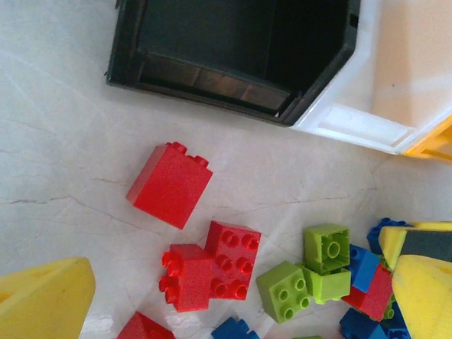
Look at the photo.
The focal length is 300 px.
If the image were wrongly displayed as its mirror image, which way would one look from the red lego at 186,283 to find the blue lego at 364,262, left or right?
left

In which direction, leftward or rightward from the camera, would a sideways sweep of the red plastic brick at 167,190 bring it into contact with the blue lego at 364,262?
rightward

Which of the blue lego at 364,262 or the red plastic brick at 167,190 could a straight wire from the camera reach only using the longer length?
the blue lego

